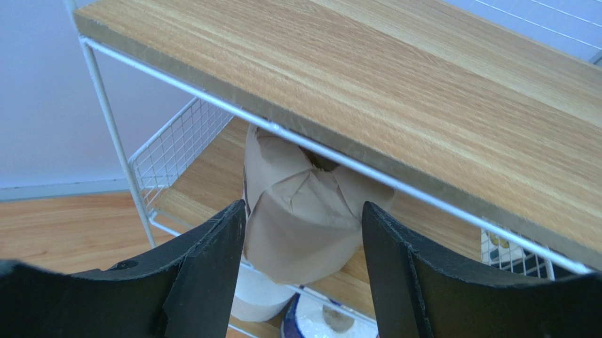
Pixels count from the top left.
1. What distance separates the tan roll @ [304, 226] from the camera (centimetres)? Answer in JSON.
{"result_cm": 16.0}
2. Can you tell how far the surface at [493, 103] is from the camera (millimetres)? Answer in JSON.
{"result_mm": 154}
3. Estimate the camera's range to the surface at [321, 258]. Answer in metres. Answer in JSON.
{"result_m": 0.184}
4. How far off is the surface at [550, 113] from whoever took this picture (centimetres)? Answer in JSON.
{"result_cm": 16.1}
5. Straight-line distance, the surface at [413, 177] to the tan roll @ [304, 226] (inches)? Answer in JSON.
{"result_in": 2.6}
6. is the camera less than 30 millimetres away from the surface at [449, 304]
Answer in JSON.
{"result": false}
